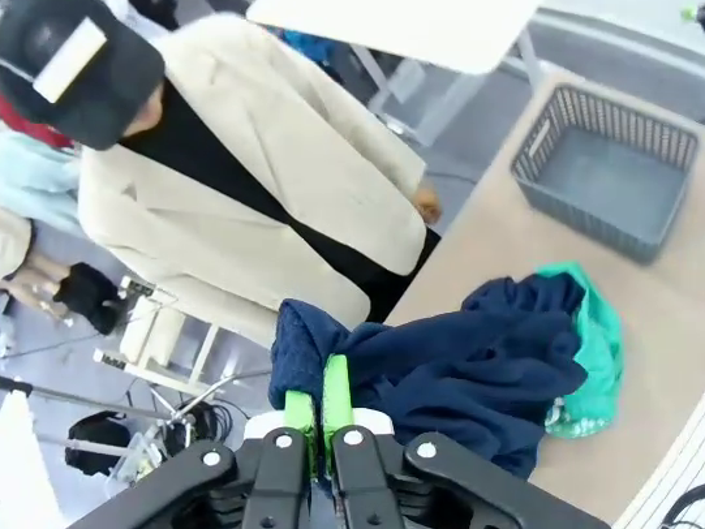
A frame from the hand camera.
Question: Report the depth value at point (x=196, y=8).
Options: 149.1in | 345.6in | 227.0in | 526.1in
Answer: 149.1in

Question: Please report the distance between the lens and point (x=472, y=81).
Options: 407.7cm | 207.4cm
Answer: 207.4cm

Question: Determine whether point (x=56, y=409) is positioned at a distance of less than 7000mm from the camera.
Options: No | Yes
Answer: Yes

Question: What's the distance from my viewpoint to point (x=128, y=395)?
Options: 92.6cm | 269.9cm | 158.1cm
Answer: 269.9cm

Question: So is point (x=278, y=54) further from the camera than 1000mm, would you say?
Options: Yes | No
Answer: No

